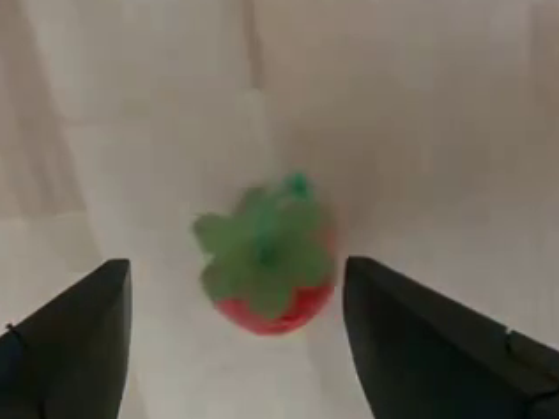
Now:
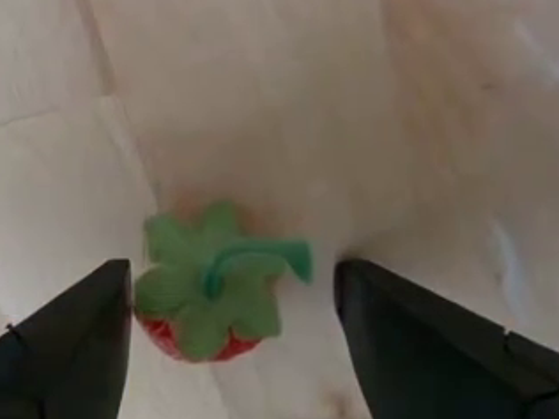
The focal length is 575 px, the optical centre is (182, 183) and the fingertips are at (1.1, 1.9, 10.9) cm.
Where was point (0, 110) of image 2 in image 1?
[147, 96]
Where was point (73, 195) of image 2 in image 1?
[203, 180]
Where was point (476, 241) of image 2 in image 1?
out of view
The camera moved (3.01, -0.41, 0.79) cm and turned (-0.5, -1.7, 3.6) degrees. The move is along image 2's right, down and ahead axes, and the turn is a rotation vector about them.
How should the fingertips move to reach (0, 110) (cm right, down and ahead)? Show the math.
In image 1: (147, 96)
Lens distortion: small
Without the rotation = (147, 96) rotated by (0.5, 1.7, -3.6) degrees = (159, 93)
Parallax in x = 159 - 0 = 159 px
Pixels from centre = 159 - 182 = -23 px
Depth = (focal length * move right - pixels from centre * move ahead) / parallax = (575 * 3.01 - (-23) * 0.79) / 159 = (1730.75 - (-18.17)) / 159 = 1748.92 / 159 = 11.0 cm
Right of the camera = (x - centre x) * depth / focal length = (0 - 182) * 11.0 / 575 = -3.5 cm
Down from the camera = (y - centre y) * depth / focal length = (110 - 183) * 11.0 / 575 = -1.4 cm
From the fingertips = (right, down, depth) - fingertips = (-3.5, -1.4, 11.0) - (1.1, 1.9, 10.9) = (-4.6, -3.3, 0.1) cm
Between the fingers? no
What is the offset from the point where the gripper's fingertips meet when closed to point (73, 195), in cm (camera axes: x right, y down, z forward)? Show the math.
In image 1: (203, 180)
Lens distortion: small
Without the rotation = (203, 180) rotated by (0.5, 1.7, -3.6) degrees = (220, 173)
Parallax in x = 220 - 73 = 147 px
Pixels from centre = 220 - 182 = 38 px
Depth = (focal length * move right - pixels from centre * move ahead) / parallax = (575 * 3.01 - 38 * 0.79) / 147 = (1730.75 - 30.02) / 147 = 1700.73 / 147 = 11.6 cm
Right of the camera = (x - centre x) * depth / focal length = (73 - 182) * 11.6 / 575 = -2.2 cm
Down from the camera = (y - centre y) * depth / focal length = (195 - 183) * 11.6 / 575 = 0.2 cm
From the fingertips = (right, down, depth) - fingertips = (-2.2, 0.2, 11.6) - (1.1, 1.9, 10.9) = (-3.3, -1.7, 0.7) cm
Between the fingers? maybe
